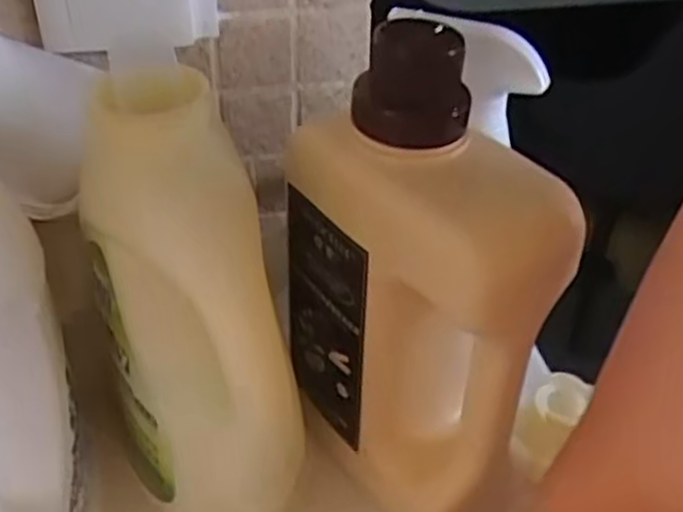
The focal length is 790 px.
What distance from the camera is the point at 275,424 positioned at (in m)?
0.394

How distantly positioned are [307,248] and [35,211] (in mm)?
146

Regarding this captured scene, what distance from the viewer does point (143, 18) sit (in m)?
0.456

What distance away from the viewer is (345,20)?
491 mm

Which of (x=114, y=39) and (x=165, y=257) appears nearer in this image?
(x=165, y=257)

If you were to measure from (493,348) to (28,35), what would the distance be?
31.2 centimetres

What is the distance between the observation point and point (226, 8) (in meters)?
0.469

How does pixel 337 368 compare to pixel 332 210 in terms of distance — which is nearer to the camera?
pixel 332 210

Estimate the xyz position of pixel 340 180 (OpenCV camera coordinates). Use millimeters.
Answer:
(0, -37, 381)

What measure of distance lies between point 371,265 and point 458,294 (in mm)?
49

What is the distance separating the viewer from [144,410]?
1.358 ft

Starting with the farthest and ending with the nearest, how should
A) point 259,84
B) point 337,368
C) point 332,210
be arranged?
point 259,84
point 337,368
point 332,210

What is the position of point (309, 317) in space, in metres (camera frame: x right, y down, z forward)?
(-0.018, 0.036, 0.461)

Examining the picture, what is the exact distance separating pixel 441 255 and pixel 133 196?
14.0 centimetres

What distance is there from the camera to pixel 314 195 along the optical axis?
395 mm

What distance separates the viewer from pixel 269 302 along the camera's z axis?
14.95 inches

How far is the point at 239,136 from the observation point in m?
0.526

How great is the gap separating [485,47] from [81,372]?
0.314 m

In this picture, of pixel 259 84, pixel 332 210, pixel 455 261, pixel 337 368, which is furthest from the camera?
pixel 259 84

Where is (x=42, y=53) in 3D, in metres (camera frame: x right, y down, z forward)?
(-0.170, -0.115, 0.448)

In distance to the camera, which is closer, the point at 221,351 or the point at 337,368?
the point at 221,351

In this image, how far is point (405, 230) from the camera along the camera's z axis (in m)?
0.362

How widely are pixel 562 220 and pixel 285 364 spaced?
148mm
